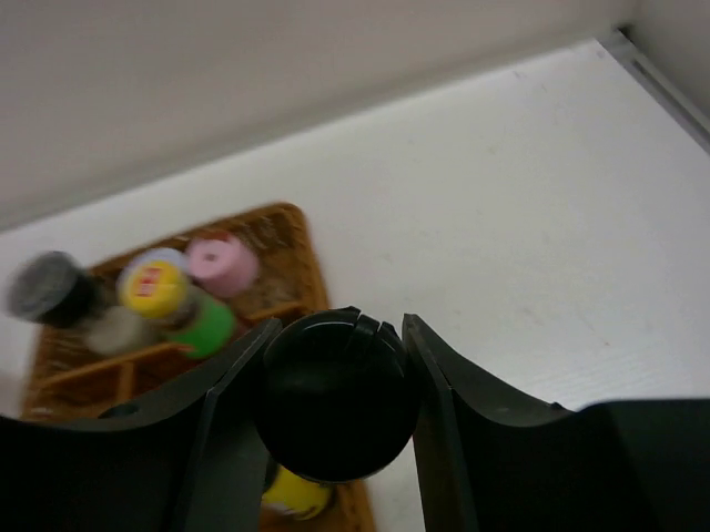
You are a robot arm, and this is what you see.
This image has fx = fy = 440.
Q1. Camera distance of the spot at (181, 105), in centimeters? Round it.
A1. Somewhere near 57 centimeters.

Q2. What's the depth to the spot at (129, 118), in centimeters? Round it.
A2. I'd estimate 57 centimeters.

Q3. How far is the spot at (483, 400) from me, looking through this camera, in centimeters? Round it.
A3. It's about 8 centimeters away.

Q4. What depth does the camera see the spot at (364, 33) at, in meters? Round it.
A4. Maybe 0.54 meters.

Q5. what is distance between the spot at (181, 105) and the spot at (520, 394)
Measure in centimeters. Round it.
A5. Roughly 61 centimeters.

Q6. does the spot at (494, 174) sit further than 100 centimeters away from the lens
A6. no

